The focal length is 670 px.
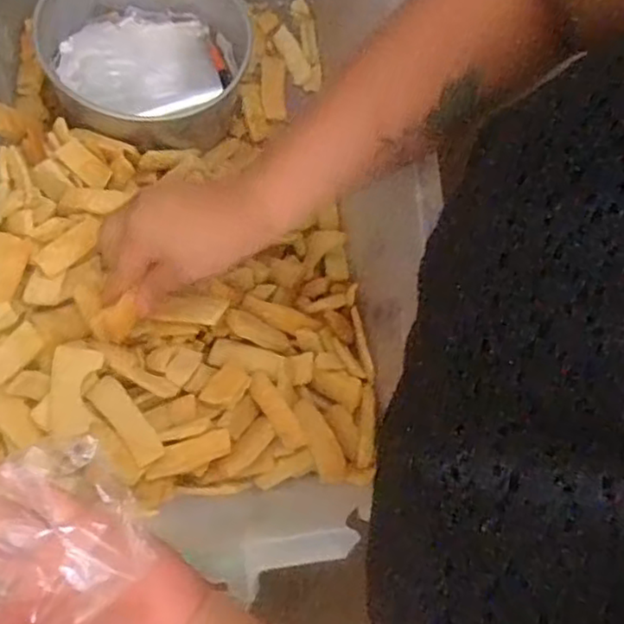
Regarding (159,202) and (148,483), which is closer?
(159,202)

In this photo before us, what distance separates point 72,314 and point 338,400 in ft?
0.636

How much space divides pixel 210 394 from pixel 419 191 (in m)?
0.193

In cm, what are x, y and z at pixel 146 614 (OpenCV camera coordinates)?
(-7.9, 14.3, 32.3)

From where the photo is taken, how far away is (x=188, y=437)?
43.7 centimetres

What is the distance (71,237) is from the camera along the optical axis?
0.446 m

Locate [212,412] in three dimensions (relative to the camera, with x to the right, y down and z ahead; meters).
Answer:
(-0.069, 0.068, 0.460)

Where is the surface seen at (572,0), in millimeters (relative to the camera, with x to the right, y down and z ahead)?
(111, -133, 288)

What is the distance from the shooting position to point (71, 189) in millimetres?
474

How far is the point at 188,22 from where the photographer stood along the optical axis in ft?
1.856

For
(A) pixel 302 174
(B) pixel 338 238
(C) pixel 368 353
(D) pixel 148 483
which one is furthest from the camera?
(B) pixel 338 238

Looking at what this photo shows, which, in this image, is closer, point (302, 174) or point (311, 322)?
point (302, 174)

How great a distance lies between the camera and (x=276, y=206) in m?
0.381

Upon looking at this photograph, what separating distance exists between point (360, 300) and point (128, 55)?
28.7cm

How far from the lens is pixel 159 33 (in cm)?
56.4

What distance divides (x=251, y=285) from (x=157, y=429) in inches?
4.91

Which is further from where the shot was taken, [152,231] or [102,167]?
[102,167]

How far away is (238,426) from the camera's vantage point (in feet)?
1.510

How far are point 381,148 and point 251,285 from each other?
0.570 feet

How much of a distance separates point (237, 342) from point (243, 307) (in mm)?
26

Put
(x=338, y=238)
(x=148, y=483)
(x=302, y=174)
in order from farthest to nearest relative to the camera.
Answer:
(x=338, y=238) → (x=148, y=483) → (x=302, y=174)

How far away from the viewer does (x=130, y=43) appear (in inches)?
21.83

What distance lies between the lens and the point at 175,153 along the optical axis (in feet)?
1.659
